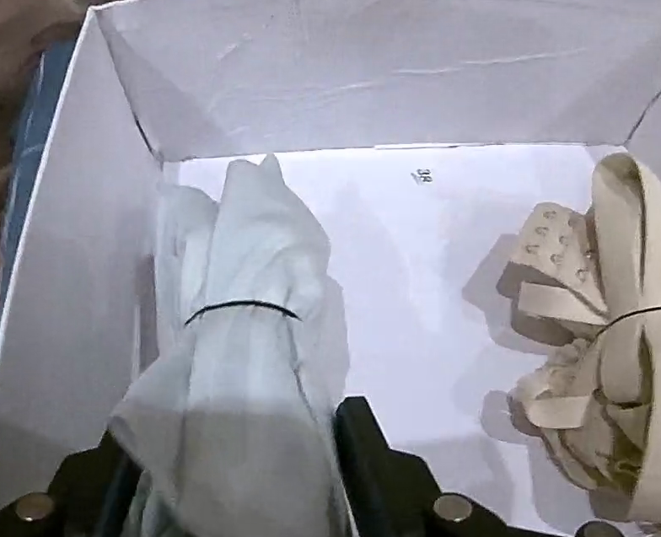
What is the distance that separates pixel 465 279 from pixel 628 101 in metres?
0.146

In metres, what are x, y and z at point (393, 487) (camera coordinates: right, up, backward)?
(0.012, -0.038, -0.085)

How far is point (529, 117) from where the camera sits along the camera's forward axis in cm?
26.3

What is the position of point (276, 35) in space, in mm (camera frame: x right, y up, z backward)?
(-21, 102, -211)

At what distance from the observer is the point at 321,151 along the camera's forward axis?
10.99 inches

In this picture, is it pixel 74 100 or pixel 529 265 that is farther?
pixel 529 265

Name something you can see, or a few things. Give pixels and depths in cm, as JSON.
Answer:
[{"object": "white cardboard box", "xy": [418, 66], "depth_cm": 23.2}]

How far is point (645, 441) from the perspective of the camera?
0.158 m

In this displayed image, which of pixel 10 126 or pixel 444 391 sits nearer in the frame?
pixel 444 391

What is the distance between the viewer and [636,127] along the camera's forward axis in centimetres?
27.2

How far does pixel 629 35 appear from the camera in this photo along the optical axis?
210 mm

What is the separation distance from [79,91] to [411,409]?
0.188 meters

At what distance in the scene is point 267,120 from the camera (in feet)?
0.844

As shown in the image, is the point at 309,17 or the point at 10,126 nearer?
the point at 309,17

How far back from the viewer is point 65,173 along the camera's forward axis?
0.508ft

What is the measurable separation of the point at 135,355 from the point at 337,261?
0.344ft

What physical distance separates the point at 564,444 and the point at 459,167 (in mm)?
153

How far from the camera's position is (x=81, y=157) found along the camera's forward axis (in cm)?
16.9
